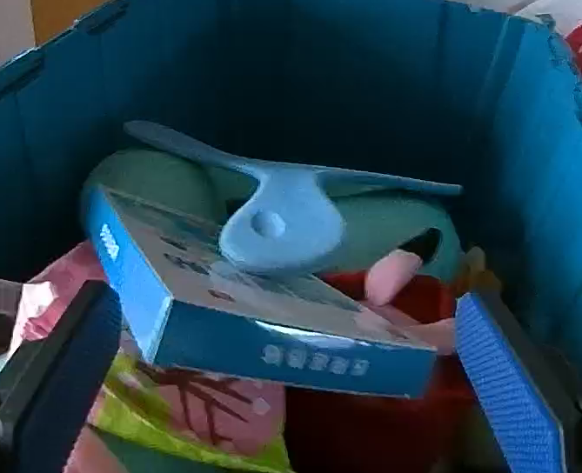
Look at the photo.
Query: Let me know the depth of the surface at (374,26). [cm] Answer in JSON.
Result: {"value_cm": 53.8}
Query: Let me know the depth of the surface at (144,441). [cm] Answer in JSON.
Result: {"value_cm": 15.6}
Query: Let me know the depth of the teal crate at (371,74). [cm] Answer in JSON.
Result: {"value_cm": 57.2}
Query: Let me know the depth of the surface at (242,189). [cm] Answer in JSON.
Result: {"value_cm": 35.6}
Query: Let me know the depth of the surface at (309,363). [cm] Answer in JSON.
Result: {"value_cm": 15.3}
Query: Let me know the depth of the surface at (396,362). [cm] Answer in JSON.
Result: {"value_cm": 16.9}
Query: Report the depth value at the surface at (384,434). [cm] Answer in JSON.
Result: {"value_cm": 21.7}
